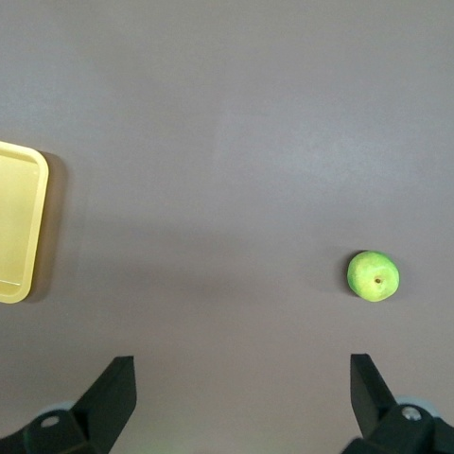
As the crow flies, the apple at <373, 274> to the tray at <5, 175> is 62.9 centimeters.
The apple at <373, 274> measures 7.9 centimeters across.
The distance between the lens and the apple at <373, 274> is 57.2 centimeters.
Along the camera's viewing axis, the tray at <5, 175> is 61.0 centimeters out.
